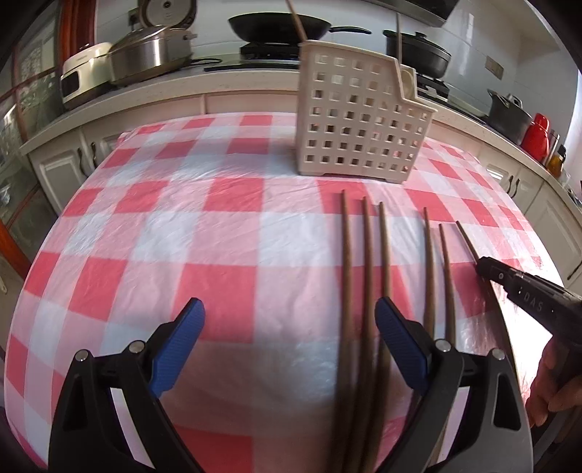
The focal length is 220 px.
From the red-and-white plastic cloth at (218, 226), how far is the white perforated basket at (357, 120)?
167 mm.
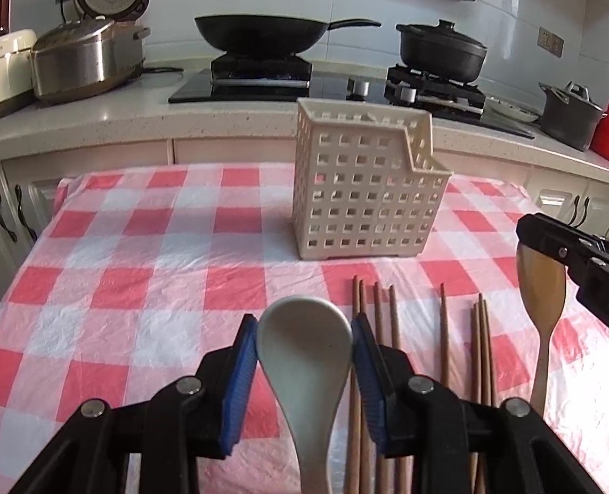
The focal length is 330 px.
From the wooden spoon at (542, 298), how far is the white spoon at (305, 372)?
141 mm.
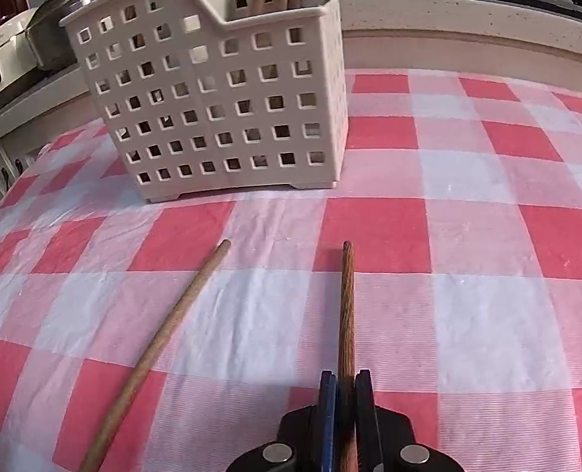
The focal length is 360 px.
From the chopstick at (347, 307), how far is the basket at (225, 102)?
125 mm.
